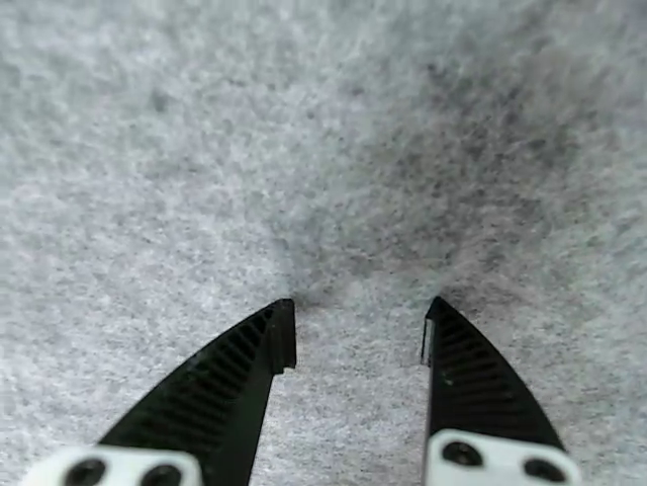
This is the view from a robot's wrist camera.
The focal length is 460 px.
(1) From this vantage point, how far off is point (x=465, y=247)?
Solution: 10.6 cm
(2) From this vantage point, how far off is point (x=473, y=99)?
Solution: 8.4 cm
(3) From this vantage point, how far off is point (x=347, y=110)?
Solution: 8.7 cm
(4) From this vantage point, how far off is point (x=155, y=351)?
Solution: 14.2 cm
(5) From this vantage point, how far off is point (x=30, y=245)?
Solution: 11.5 cm
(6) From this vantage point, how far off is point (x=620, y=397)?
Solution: 14.1 cm
